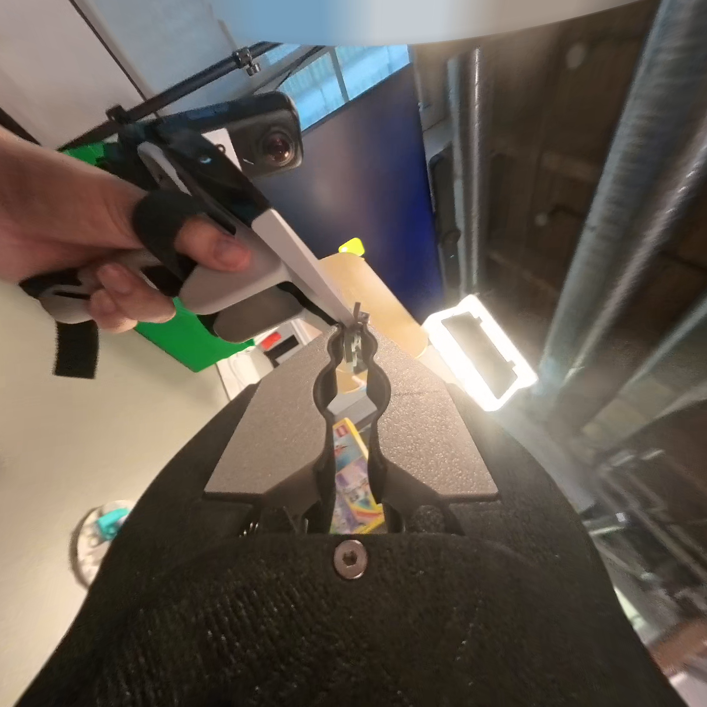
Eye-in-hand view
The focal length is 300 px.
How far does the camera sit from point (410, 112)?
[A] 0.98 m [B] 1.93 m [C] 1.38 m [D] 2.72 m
[C]

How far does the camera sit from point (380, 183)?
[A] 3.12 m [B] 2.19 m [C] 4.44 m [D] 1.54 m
[D]

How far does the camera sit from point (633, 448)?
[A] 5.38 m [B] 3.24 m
[B]

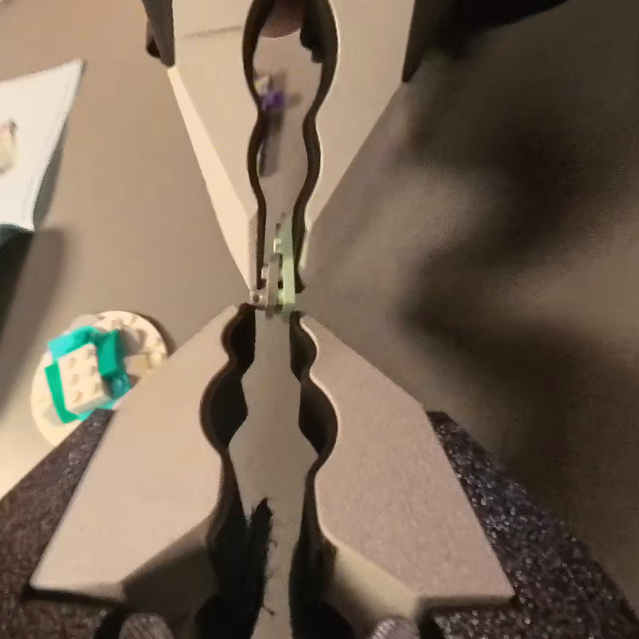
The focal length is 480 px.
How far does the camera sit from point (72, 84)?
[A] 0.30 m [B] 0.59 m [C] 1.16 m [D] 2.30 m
[A]

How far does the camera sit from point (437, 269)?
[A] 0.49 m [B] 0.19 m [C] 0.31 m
[B]

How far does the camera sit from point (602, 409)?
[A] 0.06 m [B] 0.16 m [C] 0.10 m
[B]

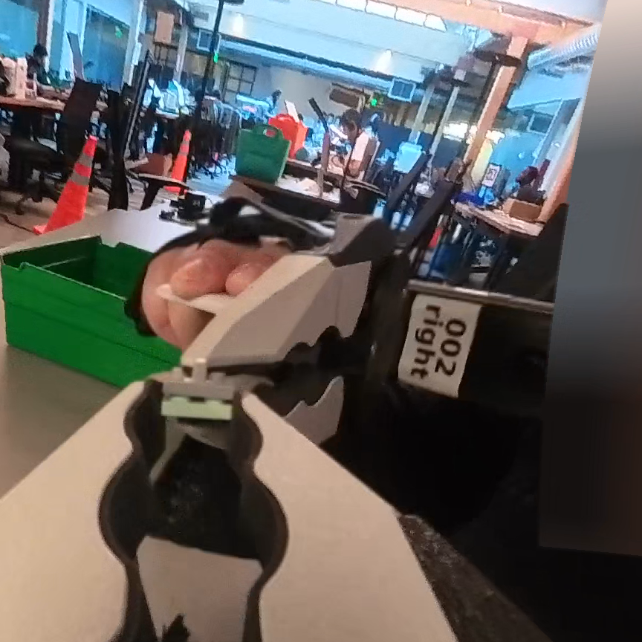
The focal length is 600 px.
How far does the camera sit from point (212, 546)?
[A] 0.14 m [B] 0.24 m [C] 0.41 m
[C]

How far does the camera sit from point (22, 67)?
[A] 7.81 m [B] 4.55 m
[B]

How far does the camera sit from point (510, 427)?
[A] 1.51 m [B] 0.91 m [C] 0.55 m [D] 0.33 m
[D]

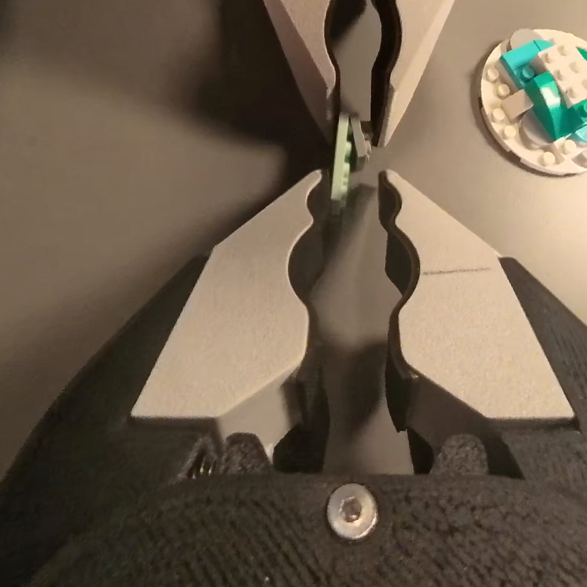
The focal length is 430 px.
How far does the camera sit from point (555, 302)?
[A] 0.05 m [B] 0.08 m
[B]

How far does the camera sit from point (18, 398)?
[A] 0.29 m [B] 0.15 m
[B]

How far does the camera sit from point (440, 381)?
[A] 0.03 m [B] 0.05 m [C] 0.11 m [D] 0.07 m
[D]

